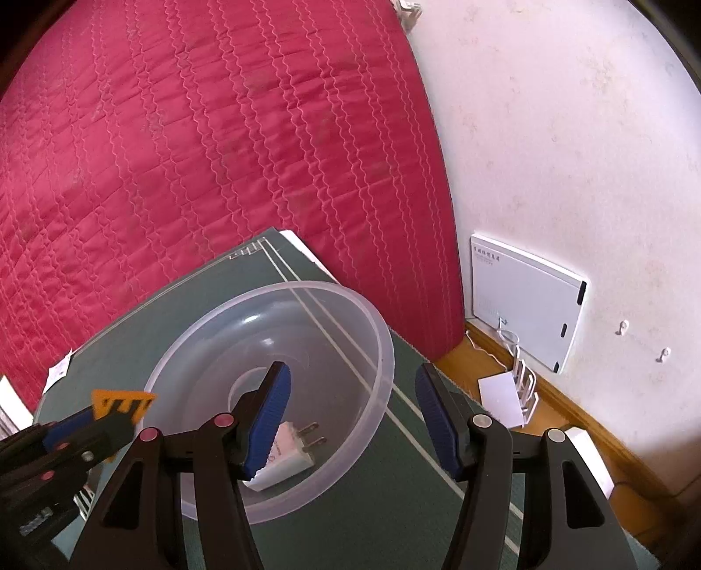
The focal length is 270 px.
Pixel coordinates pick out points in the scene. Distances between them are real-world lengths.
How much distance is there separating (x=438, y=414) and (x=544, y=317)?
28.58 inches

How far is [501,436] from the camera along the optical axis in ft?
0.207

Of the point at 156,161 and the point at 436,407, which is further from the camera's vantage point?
the point at 156,161

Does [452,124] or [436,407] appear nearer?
[436,407]

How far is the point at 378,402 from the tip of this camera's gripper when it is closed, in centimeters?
2.5

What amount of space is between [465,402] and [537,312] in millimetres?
725

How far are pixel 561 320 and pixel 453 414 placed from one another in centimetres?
70.1

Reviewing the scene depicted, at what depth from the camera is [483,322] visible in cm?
89.7

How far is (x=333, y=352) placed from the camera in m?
0.223

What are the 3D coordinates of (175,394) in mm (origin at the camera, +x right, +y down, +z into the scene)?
(-165, 92, 204)

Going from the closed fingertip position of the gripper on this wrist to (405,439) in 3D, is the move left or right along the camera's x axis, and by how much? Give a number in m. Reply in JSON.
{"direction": "right", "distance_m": 0.032}

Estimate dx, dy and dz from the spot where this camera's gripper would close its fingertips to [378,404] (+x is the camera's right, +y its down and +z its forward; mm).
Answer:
(14, 20, 5)

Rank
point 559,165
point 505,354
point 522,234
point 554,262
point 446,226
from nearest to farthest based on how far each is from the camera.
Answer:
point 559,165 < point 554,262 < point 522,234 < point 446,226 < point 505,354

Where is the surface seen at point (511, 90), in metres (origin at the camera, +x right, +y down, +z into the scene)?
(0.352, -0.453, 0.382)

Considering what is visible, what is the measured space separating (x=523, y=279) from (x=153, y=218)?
926 mm

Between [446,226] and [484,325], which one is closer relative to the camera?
[446,226]

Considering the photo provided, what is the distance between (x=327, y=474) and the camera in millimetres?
107

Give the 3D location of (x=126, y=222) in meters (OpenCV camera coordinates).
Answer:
(-0.487, -0.163, 0.420)

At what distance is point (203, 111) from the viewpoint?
0.403 metres

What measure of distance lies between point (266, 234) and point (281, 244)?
3.90 inches

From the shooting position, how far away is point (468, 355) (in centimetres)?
99.6

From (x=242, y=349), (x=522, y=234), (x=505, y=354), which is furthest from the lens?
(x=505, y=354)

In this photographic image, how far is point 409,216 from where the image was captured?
2.307 ft

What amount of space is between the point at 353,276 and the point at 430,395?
0.612m

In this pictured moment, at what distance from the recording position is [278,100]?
1.504ft

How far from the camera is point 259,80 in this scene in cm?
42.1

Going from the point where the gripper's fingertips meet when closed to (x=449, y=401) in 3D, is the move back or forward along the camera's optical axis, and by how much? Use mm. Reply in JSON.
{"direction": "back", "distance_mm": 47}
